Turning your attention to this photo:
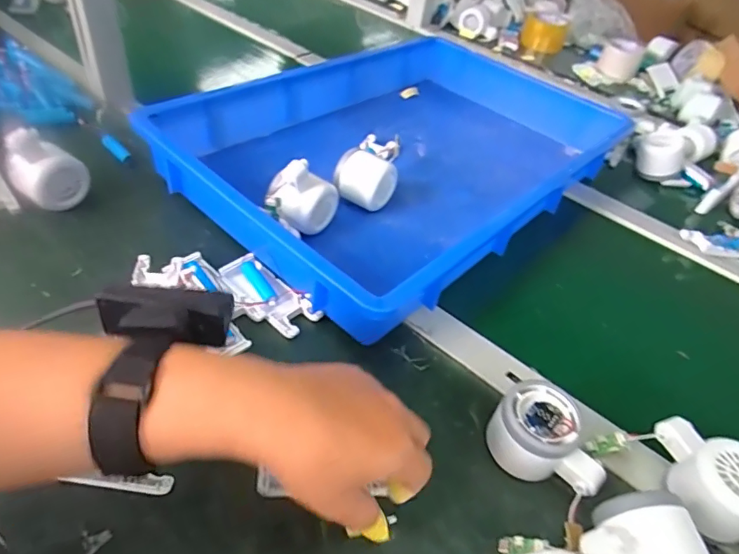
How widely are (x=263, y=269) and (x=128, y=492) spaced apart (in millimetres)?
223

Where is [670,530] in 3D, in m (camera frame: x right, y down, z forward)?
(0.186, 0.156, 0.304)

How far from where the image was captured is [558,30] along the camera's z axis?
1.05 meters

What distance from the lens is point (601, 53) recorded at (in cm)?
100.4

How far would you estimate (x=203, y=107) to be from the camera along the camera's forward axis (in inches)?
22.08

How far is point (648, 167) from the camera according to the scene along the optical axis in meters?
0.71

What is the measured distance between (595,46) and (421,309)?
0.90 metres

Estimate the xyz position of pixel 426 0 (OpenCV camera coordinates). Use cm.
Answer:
(11.7, -57.3, 102.1)

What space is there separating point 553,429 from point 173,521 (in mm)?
265

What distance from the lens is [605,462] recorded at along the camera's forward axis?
15.17 inches

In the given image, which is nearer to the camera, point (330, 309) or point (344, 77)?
point (330, 309)

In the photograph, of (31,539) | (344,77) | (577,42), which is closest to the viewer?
(31,539)

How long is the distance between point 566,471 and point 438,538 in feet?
0.34

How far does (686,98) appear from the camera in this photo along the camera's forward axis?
33.91 inches

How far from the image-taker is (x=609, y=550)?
0.30 meters

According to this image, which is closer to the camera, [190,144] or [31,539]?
[31,539]

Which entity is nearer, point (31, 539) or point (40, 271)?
point (31, 539)

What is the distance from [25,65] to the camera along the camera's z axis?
0.66m

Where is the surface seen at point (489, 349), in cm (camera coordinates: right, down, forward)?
(10.9, 6.6, 44.9)

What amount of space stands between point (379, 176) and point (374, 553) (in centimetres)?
36.0

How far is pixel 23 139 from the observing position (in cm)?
47.4

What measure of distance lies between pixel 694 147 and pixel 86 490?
86.6 centimetres

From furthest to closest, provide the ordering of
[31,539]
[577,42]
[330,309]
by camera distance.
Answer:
1. [577,42]
2. [330,309]
3. [31,539]
